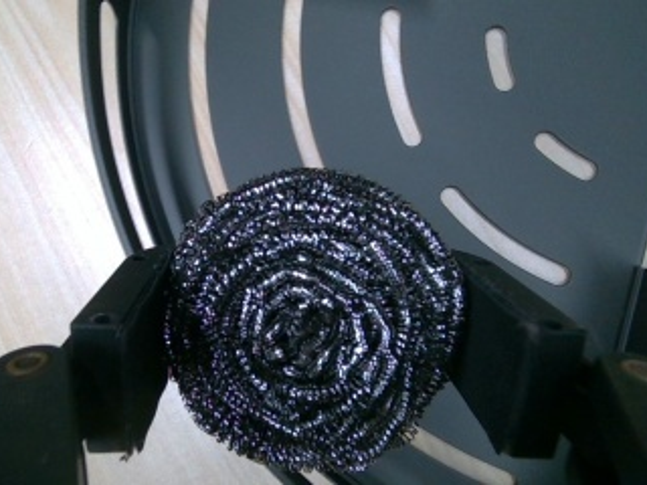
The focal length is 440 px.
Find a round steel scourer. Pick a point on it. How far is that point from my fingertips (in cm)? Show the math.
Where the fingertips would meet: at (294, 267), depth ≈ 11.2 cm
Round steel scourer: at (316, 298), depth ≈ 7.0 cm
Ahead = object depth − fingertip depth = 7.0 − 11.2 = -4.2 cm
Right of the fingertips ≈ 0.0 cm
Down from the fingertips ≈ 0.2 cm
Straight-line distance = √(ahead² + right² + down²) = √((-4.2)² + 0.0² + 0.2²) = 4.2 cm
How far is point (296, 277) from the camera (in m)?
0.071
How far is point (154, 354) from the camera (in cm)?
7.8
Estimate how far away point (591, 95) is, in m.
0.166
